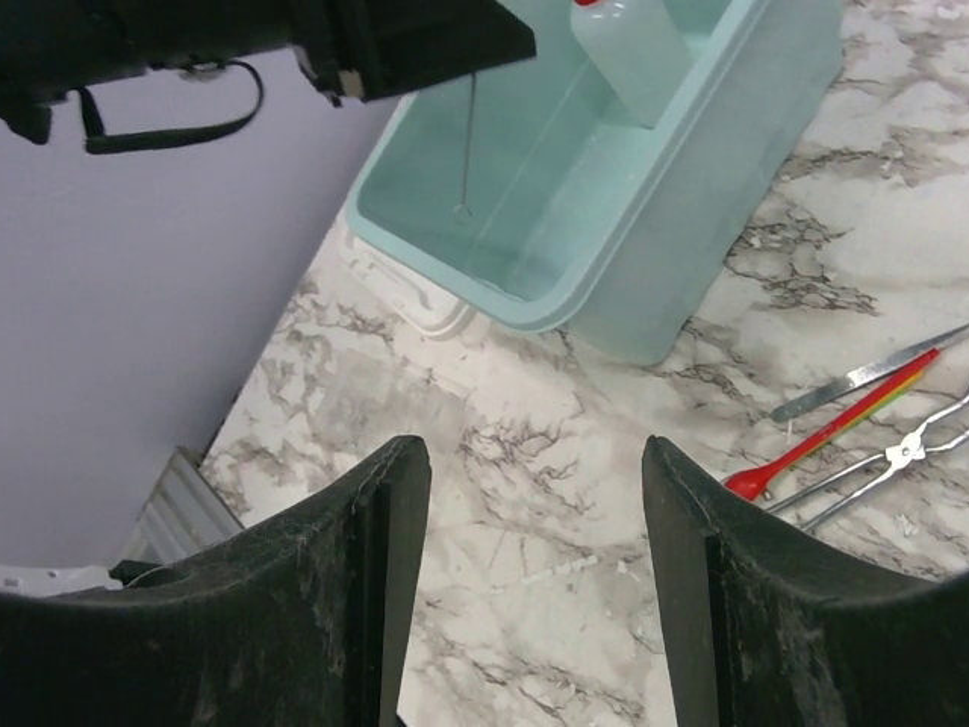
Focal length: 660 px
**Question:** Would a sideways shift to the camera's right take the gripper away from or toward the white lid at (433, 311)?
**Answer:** away from

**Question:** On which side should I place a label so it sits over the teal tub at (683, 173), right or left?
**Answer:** right

